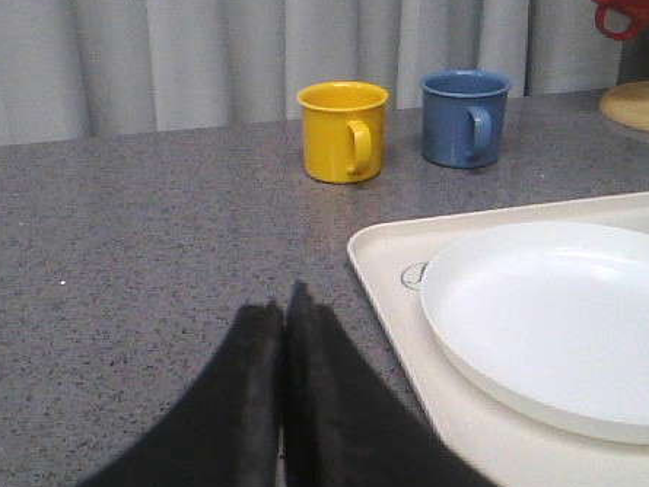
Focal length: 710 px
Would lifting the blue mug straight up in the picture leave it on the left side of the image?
no
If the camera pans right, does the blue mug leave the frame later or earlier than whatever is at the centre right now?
later
